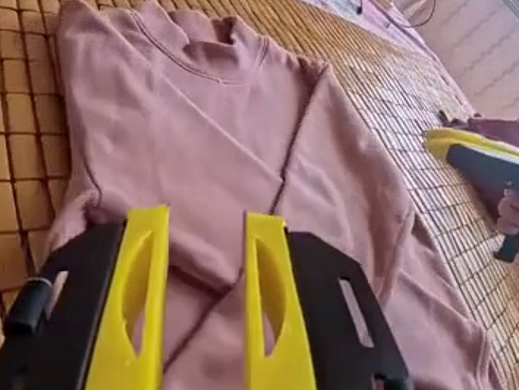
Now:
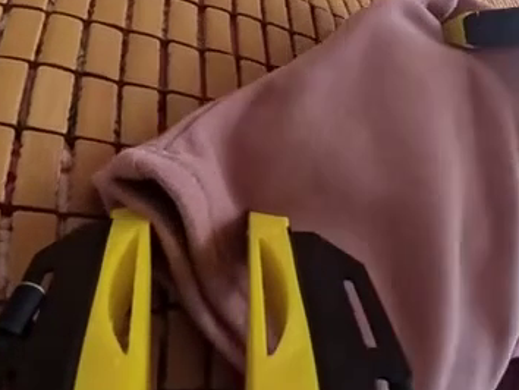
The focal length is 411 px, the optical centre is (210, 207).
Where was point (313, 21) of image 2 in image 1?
hidden
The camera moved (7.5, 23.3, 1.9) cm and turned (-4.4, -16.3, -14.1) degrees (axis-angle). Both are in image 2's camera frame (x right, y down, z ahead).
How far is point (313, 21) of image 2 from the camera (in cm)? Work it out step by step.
Same point in image 1: hidden, so can't triangulate
Estimated depth ≈ 29.6 cm
